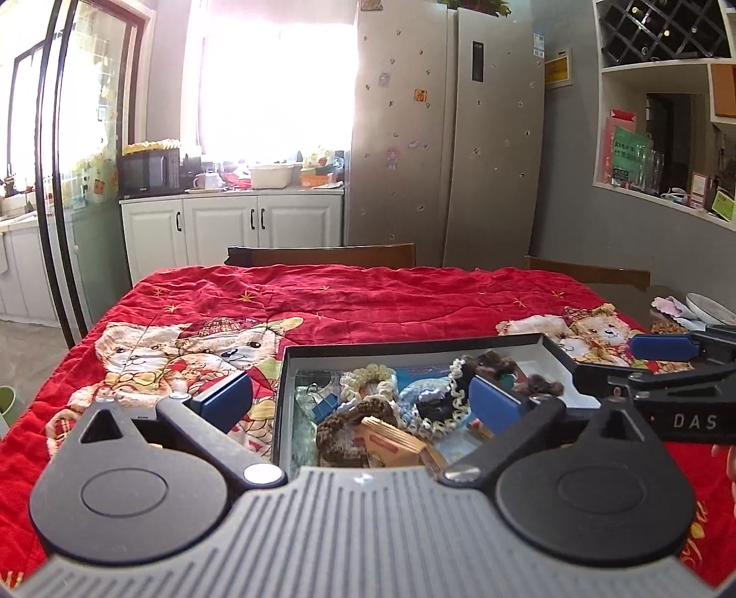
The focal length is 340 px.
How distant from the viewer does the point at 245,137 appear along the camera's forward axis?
6.574ft

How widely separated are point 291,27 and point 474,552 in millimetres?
2502

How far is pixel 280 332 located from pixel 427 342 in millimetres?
198

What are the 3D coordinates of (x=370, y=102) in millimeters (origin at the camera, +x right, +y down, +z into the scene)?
(21, -784, 1263)

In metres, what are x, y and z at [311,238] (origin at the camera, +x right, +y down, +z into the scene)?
(-0.287, -0.292, 1.818)

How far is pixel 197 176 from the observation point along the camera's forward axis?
69.39 inches

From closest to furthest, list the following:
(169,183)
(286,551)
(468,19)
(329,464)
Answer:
(286,551) < (329,464) < (468,19) < (169,183)

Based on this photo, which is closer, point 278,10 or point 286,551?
point 286,551

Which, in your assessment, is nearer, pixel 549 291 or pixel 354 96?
pixel 549 291

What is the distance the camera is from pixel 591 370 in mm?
155

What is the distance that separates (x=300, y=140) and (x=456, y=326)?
6.369 ft

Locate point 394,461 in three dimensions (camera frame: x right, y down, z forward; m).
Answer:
(0.021, 0.119, 0.220)

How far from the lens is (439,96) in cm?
127.0

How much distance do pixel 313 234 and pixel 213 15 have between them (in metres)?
1.79

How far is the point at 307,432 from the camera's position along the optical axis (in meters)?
0.28

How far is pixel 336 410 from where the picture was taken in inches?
11.22

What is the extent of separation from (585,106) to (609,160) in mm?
304

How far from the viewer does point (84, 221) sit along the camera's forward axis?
1.48 m

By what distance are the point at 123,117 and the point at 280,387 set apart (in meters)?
2.36

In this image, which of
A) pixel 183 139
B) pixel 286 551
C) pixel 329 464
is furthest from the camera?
pixel 183 139

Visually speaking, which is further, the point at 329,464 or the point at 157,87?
the point at 157,87

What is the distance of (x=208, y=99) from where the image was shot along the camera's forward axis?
187.3 centimetres

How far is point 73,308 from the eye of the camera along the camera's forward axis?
1338 mm
